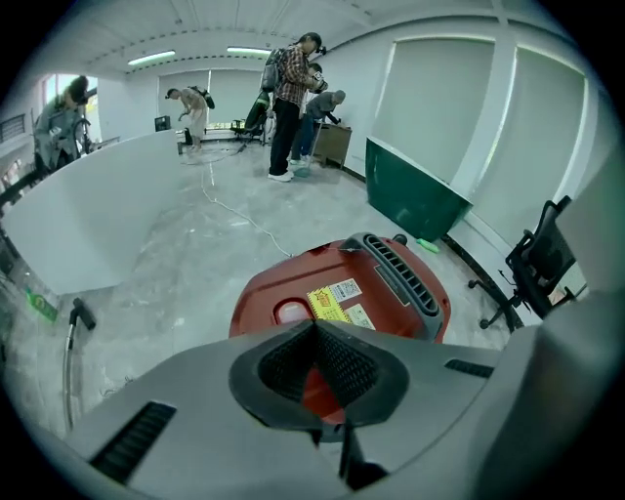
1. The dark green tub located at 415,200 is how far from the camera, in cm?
~109.5cm
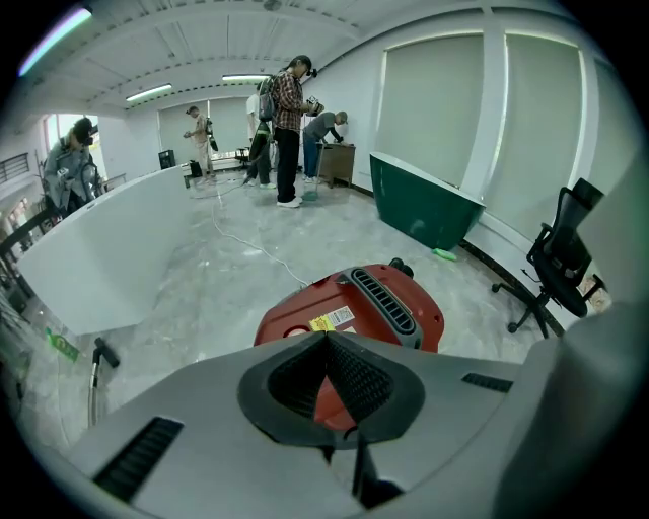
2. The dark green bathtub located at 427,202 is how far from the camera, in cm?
~108.8cm
